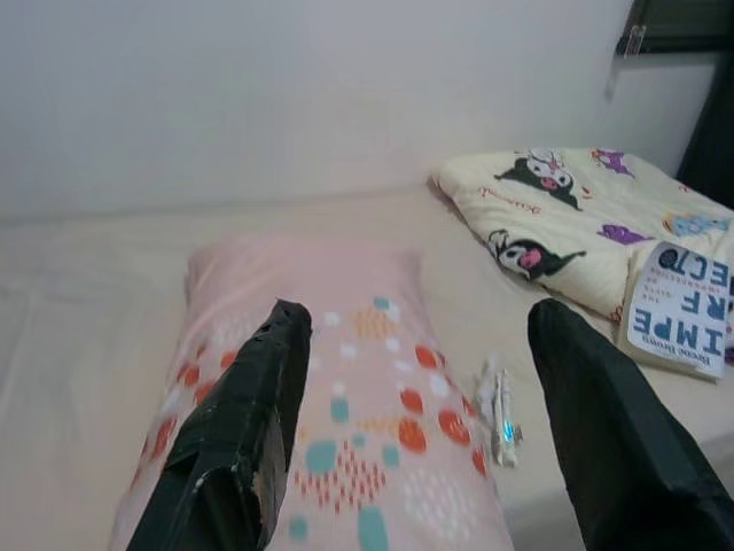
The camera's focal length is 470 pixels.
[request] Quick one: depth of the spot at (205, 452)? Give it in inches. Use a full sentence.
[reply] The spot at (205, 452) sits 2.5 in from the camera.
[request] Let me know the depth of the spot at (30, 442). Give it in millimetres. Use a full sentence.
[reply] The camera sees the spot at (30, 442) at a depth of 609 mm.
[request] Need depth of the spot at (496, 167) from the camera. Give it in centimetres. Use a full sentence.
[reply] The distance from the camera to the spot at (496, 167) is 118.3 cm.
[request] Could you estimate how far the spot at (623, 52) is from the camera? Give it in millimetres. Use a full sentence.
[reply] From the lens, the spot at (623, 52) is about 1235 mm away.
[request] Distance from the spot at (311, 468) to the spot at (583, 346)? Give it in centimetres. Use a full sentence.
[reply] As the crow flies, the spot at (583, 346) to the spot at (311, 468) is 38.1 cm.
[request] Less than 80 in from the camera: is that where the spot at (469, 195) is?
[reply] Yes.
